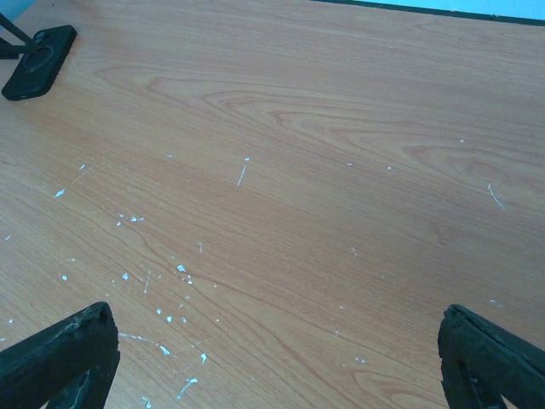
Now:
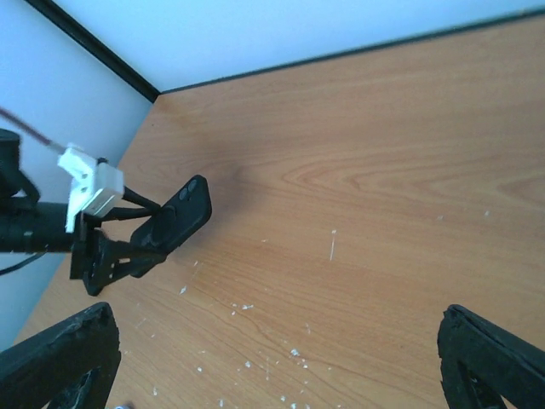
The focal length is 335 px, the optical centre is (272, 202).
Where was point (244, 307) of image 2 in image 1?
[133, 219]
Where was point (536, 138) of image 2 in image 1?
[441, 115]
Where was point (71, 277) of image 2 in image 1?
out of view
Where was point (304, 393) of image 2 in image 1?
[183, 307]
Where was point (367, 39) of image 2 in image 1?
out of view
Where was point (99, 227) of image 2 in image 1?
out of view
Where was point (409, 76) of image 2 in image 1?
[351, 34]
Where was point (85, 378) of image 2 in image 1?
on the gripper
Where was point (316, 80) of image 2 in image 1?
[261, 12]
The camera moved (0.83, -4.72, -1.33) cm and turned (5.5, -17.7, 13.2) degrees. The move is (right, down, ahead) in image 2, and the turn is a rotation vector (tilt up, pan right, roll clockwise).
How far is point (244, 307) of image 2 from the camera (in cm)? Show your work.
Match in image 1: (133, 219)
Lens distortion: small
Corrected for the turn = (133, 219) rotated by (-5.5, 17.7, -13.2) degrees = (252, 267)
Disparity in y = 267 - 307 = -40 px
Pixels from centre = 267 - 202 = 65 px
Depth = (focal length × move down - pixels from centre × move ahead) / disparity = (335 × (-4.72) - 65 × (-1.33)) / (-40) = (-1581.2 - (-86.45)) / (-40) = -1494.75 / (-40) = 37.4 cm
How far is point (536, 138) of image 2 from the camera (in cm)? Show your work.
Match in image 1: (441, 115)
Lens distortion: small
Corrected for the turn = (441, 115) rotated by (-5.5, 17.7, -13.2) degrees = (563, 76)
Disparity in y = 76 - 138 = -62 px
Pixels from centre = 76 - 202 = -126 px
Depth = (focal length × move down - pixels from centre × move ahead) / disparity = (335 × (-4.72) - (-126) × (-1.33)) / (-62) = (-1581.2 - 167.58) / (-62) = -1748.78 / (-62) = 28.2 cm
